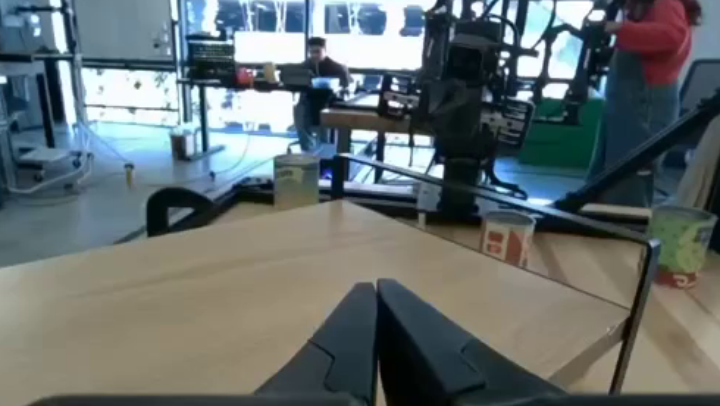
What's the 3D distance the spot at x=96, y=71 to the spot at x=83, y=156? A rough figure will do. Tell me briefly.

About 1.2 meters apart.

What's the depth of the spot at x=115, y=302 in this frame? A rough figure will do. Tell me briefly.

0.2 meters or so.

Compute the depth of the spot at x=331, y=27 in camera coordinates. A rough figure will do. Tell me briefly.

4.1 meters or so.

